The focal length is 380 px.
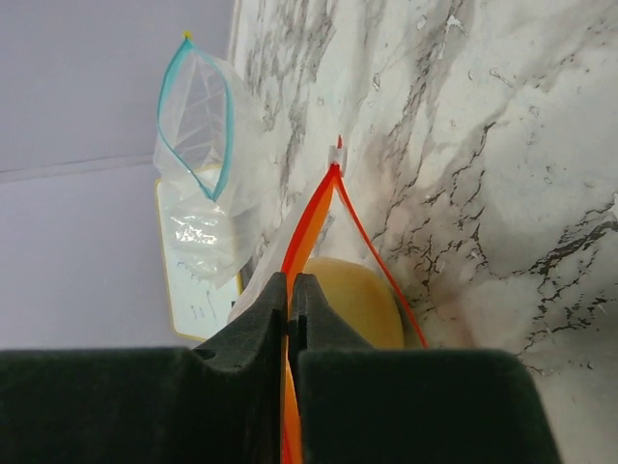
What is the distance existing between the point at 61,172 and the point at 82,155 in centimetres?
6.5

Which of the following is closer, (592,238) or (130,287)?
(592,238)

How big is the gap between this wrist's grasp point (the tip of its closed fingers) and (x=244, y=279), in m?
0.48

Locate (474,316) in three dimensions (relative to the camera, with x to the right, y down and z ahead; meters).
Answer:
(0.065, 0.033, 0.150)

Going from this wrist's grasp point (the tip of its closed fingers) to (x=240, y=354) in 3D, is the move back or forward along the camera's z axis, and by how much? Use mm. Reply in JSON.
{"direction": "back", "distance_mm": 75}

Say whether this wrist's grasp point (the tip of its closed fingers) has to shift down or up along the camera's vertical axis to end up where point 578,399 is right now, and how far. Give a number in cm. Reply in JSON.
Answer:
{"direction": "down", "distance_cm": 3.2}

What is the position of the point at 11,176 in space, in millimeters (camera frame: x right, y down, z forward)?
(-590, -113, 739)

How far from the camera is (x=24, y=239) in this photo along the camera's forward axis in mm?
728

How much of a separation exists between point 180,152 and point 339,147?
0.30 metres

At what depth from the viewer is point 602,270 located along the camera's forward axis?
0.334ft

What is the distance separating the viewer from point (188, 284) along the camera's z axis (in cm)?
68.1

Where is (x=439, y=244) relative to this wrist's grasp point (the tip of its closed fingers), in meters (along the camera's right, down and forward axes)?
(0.063, -0.014, 0.016)

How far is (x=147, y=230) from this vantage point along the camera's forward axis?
31.24 inches

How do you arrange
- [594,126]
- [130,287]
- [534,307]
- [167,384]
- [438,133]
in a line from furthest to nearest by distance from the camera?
[130,287], [438,133], [534,307], [594,126], [167,384]

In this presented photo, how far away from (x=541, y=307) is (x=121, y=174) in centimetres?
85.9

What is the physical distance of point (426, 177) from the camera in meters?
0.17

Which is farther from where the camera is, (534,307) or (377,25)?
(377,25)

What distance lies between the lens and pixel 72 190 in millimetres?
778

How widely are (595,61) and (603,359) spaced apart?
80 millimetres

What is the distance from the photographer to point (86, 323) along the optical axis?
714 millimetres

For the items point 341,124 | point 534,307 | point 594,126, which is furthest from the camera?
point 341,124

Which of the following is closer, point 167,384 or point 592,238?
point 167,384

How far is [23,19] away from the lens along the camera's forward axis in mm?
456

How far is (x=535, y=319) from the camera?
4.86 inches

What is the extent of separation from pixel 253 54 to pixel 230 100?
0.13 meters

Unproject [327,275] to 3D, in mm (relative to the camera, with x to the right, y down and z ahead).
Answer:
(8, 19, 178)

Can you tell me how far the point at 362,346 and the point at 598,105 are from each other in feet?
0.29
